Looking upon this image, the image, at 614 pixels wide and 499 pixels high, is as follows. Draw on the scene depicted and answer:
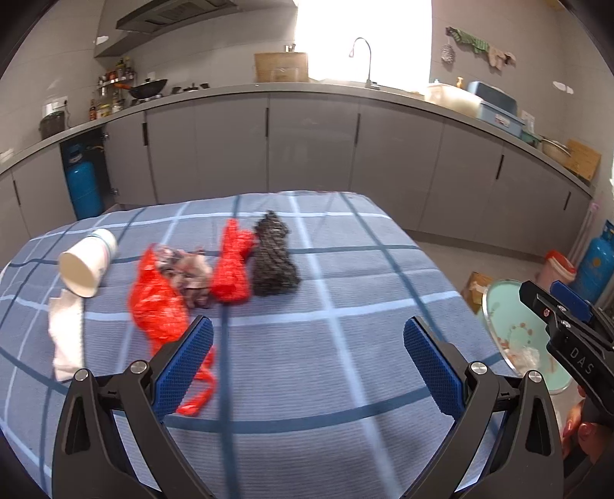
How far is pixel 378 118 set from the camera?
36.71 inches

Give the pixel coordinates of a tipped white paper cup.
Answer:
[87,264]

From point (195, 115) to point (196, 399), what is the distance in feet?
4.32

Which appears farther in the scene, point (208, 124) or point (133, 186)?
point (133, 186)

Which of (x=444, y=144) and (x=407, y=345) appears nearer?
(x=407, y=345)

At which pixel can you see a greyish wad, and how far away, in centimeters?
[190,273], 22.5 centimeters

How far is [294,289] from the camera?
0.830ft

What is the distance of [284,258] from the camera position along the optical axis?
0.24m

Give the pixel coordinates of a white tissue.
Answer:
(67, 335)

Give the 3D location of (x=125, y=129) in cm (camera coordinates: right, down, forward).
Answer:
(-119.3, -80.5, 104.7)

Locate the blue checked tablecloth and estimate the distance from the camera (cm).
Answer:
(345, 346), 20.0 cm

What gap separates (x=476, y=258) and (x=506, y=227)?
0.30 m

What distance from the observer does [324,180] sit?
115.4cm

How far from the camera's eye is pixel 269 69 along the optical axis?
1.17m

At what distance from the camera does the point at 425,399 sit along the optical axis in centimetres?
15.1

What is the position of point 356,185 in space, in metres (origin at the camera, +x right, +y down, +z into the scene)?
(0.246, -0.338, 1.143)

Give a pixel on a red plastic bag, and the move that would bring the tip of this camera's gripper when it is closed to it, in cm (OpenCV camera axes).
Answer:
(159, 307), offset (-12.4, 1.2, 3.7)

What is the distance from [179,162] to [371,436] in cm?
147.4

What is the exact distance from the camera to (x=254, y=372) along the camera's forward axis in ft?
0.56

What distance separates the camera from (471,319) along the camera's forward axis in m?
0.22

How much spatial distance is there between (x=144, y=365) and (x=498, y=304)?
0.47 metres

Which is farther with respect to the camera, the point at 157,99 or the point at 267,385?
the point at 157,99
